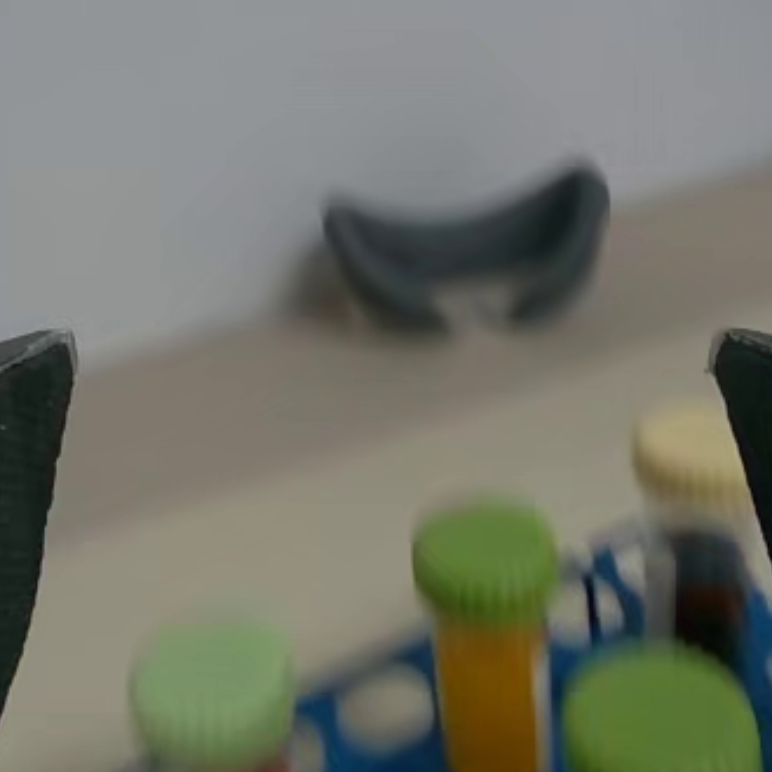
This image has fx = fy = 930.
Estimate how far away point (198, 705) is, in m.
0.18
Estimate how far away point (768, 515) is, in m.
0.09
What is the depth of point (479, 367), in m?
0.54
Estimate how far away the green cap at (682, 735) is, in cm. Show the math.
Real size ≈ 3.2 cm
Endpoints: (564, 735), (756, 735)
Apparent size = 756 - 564 = 192 px
Distance from the camera = focal length × real size / apparent size = 930 × 3.2 / 192 = 15.5 cm
